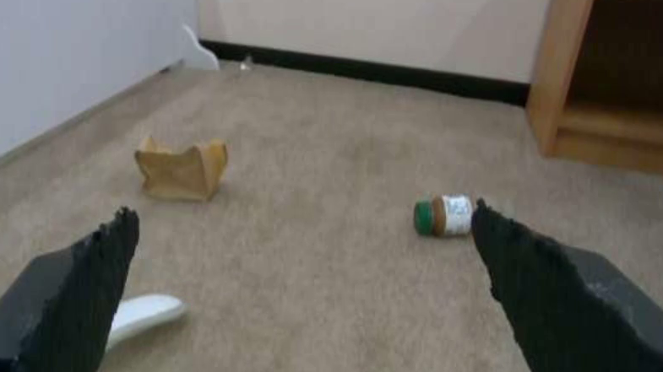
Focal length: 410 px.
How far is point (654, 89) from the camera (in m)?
1.053
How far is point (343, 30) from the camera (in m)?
1.346
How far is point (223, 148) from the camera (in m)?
0.801
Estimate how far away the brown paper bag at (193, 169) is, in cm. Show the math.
Real span ≈ 16.4 cm
Edges: (138, 168), (225, 171)
Apparent span = √((225 − 138)² + (171 − 168)²) = 87 px
Depth = focal length × real span ÷ apparent span = 410 × 16.4 ÷ 87 = 77.3 cm
